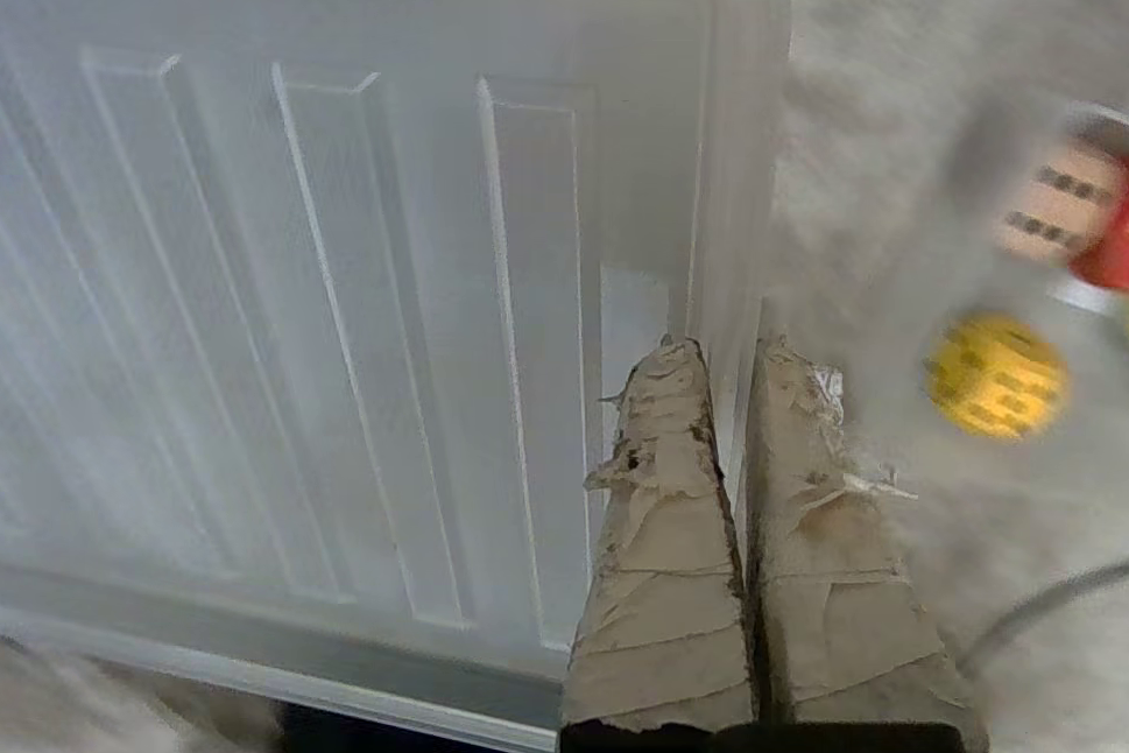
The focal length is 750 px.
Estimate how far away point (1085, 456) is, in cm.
47.9
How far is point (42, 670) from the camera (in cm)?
52.5
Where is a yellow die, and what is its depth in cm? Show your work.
Position in the image: (996, 386)
Edges: (943, 344), (1054, 415)
Size in the image = √((1054 − 943)² + (415 − 344)²) = 132 px
Actual size ≈ 6.5 cm
Distance = focal length × actual size / size in the image = 750 × 6.5 / 132 = 36.9 cm
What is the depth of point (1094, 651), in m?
0.625
